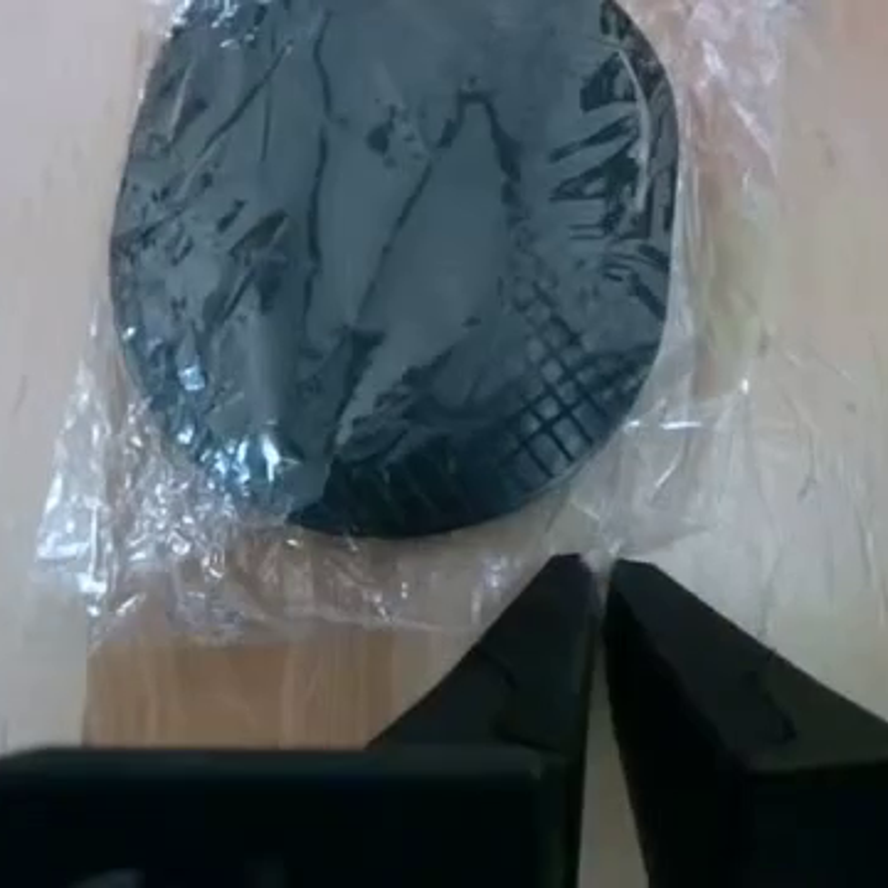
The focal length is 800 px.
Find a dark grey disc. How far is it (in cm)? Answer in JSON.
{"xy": [390, 238], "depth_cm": 10.7}
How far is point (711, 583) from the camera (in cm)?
10.8
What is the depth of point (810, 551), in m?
0.110
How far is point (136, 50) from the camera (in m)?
0.117
